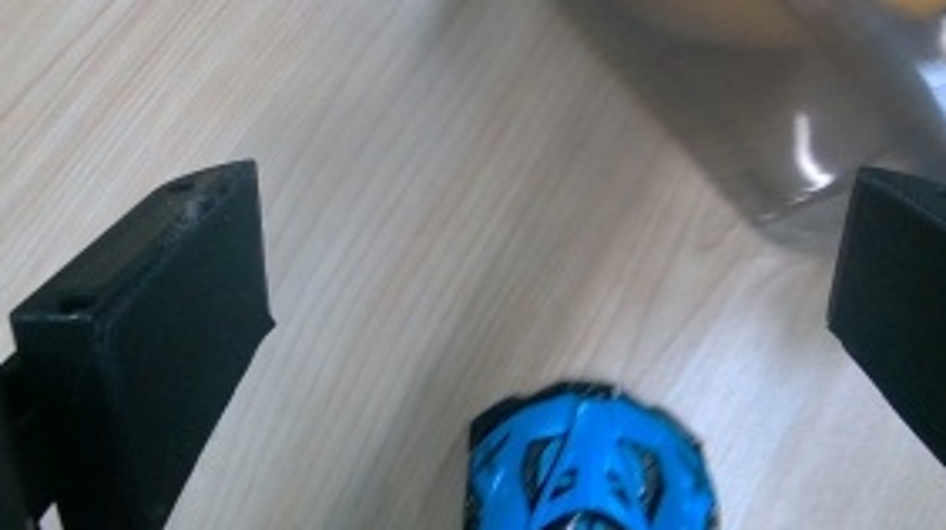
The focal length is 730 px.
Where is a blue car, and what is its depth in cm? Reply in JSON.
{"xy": [588, 511], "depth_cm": 18.4}
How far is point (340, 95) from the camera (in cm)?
24.4
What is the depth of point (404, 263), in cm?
22.9
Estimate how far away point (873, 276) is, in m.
0.091
